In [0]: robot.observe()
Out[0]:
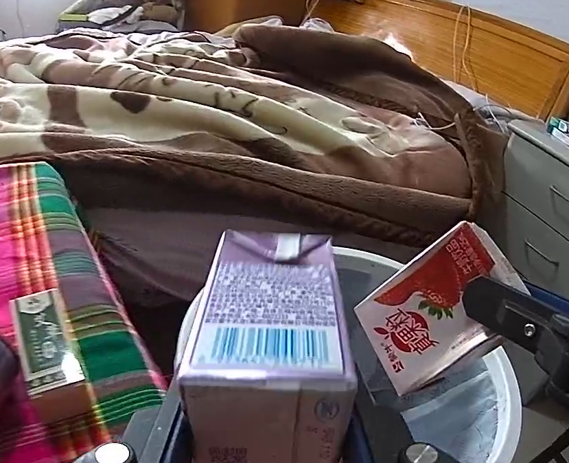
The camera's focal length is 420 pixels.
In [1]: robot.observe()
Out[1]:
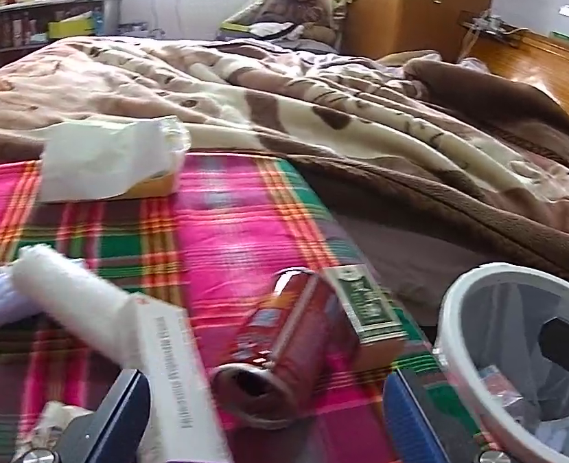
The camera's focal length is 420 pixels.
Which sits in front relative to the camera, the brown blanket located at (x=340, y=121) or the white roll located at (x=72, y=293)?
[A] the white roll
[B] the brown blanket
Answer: A
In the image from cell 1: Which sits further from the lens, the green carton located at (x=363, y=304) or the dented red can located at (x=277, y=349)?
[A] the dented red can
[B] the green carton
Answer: B
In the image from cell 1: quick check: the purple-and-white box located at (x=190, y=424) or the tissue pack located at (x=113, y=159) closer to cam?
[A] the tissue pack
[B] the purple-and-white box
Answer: B
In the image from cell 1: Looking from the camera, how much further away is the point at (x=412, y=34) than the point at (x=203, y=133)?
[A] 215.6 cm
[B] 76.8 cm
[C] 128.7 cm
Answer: C
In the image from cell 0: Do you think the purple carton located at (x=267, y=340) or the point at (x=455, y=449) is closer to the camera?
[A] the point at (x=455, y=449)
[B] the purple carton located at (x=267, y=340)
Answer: B
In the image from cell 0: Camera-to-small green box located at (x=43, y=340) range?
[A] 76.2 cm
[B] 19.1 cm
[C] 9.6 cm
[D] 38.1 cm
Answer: B
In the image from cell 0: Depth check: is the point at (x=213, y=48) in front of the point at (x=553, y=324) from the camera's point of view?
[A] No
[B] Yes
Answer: A
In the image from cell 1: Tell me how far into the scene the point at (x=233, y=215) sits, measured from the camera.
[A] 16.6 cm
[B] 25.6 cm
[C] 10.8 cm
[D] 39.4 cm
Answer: D
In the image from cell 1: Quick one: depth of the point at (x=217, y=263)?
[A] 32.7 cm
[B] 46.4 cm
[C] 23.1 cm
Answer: A
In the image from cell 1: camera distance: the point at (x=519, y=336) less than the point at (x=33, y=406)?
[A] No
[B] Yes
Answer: A
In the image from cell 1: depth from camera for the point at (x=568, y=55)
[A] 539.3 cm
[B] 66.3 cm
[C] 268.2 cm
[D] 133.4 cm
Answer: D
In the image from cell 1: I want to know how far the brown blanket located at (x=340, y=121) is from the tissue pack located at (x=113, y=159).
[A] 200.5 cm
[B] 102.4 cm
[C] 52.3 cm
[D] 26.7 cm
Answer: C
